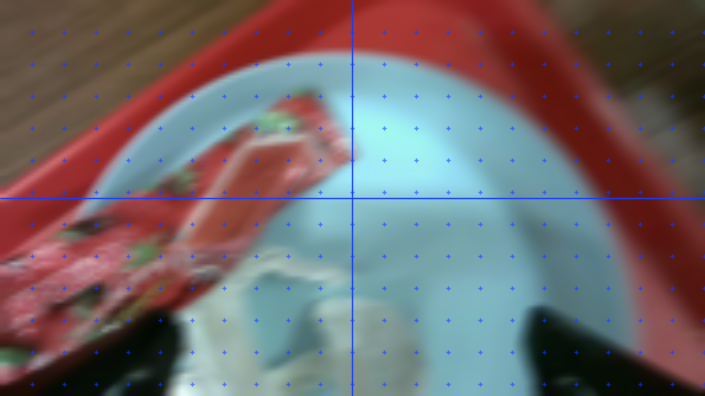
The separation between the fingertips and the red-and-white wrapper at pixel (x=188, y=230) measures 57 mm.
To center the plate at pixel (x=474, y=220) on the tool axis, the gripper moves 44 mm to the right and 9 mm up.
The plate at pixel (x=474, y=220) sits 127 mm from the camera.
